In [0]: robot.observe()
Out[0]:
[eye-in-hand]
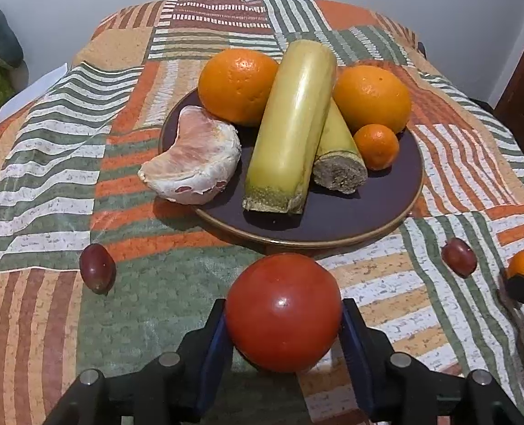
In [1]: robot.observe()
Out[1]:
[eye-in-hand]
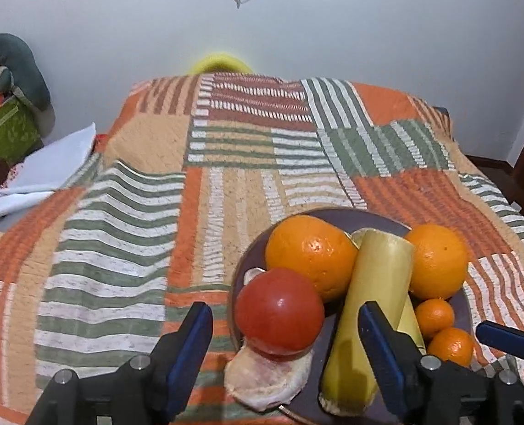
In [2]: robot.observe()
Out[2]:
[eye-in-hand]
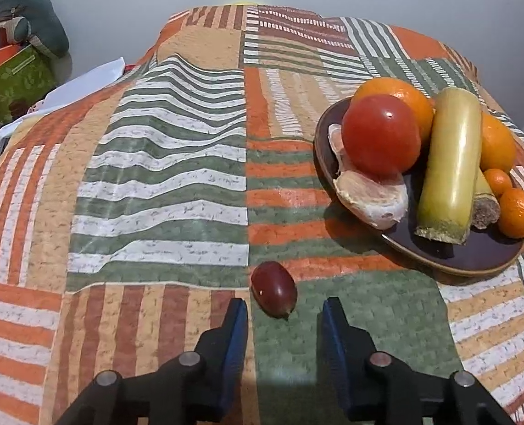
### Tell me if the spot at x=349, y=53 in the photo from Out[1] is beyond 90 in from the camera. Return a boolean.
False

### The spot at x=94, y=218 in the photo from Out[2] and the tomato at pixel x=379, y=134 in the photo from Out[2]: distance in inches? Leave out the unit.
7

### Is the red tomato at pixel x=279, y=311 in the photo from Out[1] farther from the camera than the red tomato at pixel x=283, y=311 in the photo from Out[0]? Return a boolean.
True

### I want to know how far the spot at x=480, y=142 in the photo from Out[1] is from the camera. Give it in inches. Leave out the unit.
58

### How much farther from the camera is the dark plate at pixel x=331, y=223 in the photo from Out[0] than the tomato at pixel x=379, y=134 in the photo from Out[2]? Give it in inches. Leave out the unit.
1

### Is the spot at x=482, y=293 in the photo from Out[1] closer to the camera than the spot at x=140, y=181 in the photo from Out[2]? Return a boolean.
False

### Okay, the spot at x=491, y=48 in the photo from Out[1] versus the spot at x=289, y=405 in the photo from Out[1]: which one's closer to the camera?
spot at x=289, y=405 in the photo from Out[1]

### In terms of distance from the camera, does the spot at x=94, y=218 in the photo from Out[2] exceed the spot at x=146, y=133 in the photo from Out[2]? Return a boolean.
False

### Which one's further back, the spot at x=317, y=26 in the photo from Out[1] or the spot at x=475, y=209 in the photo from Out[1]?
spot at x=317, y=26 in the photo from Out[1]

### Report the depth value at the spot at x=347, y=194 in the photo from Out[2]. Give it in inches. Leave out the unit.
5

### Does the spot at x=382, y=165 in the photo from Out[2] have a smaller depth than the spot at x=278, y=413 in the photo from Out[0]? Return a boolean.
False

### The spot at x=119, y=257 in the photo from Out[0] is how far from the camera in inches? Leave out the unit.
6

